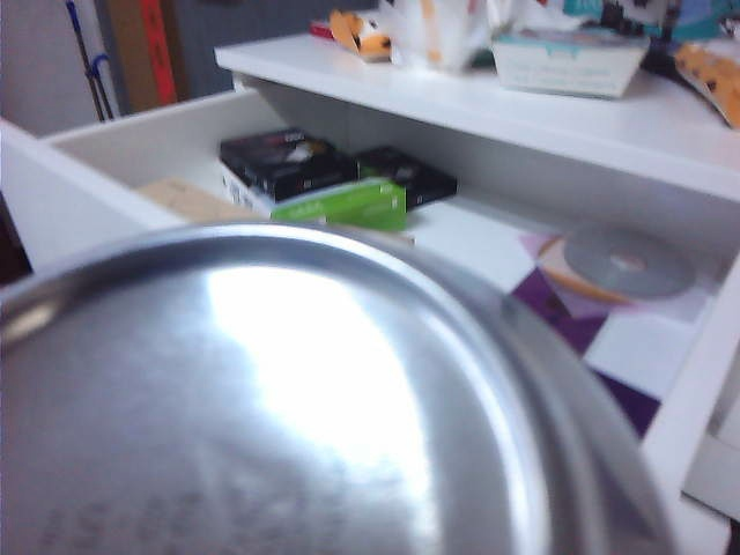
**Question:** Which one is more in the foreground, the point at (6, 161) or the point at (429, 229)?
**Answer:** Pretty sure it's the point at (6, 161).

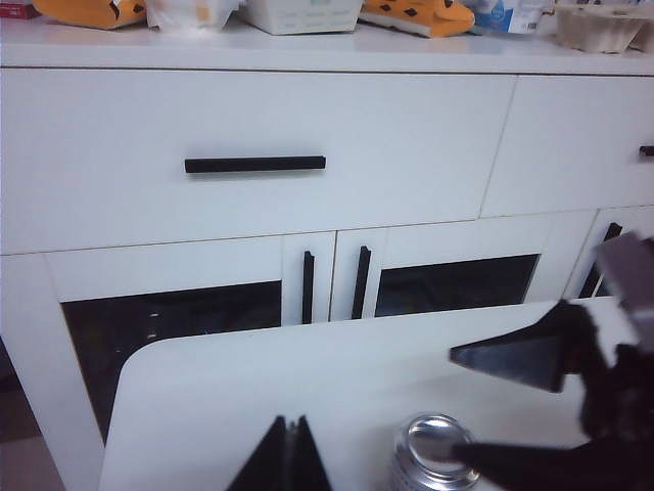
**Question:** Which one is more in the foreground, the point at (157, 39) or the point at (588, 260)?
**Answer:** Pretty sure it's the point at (157, 39).

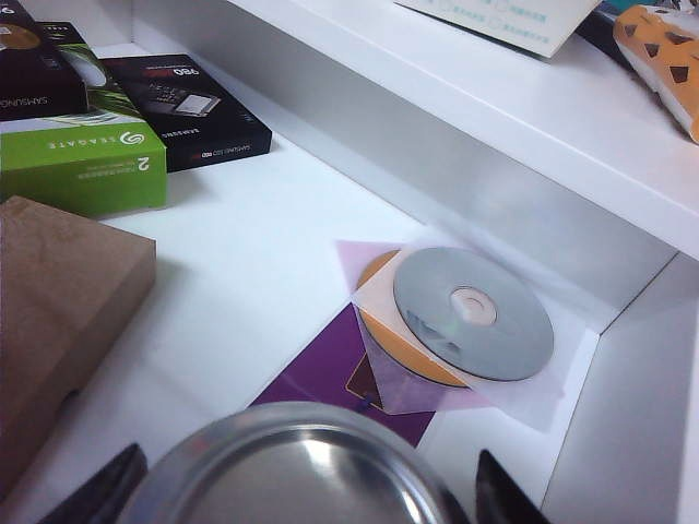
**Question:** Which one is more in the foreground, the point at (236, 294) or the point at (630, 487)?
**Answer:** Pretty sure it's the point at (630, 487).

